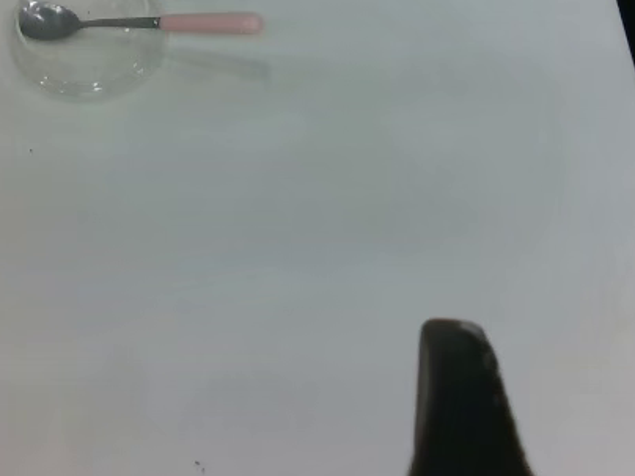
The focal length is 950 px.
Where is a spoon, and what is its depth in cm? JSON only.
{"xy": [49, 22], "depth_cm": 54.1}
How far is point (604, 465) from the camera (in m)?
0.445
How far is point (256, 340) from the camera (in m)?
0.464
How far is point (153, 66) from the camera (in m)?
0.534
